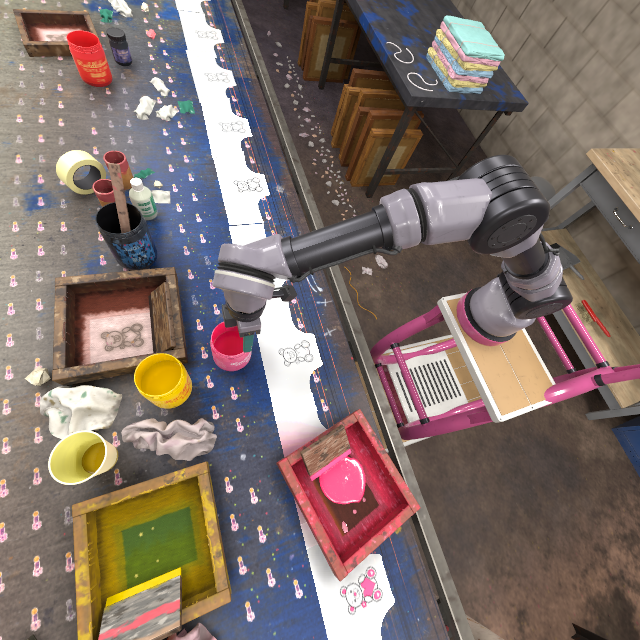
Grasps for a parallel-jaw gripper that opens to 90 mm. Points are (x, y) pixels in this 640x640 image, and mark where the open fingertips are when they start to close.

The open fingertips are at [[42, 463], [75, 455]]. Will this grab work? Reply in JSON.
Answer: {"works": true}

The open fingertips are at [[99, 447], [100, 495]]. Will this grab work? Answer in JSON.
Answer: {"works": false, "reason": "slips"}

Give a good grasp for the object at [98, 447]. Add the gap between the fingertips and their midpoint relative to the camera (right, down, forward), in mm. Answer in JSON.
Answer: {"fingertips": [[97, 431], [100, 472]], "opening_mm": 89, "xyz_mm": [-492, 293, 703]}

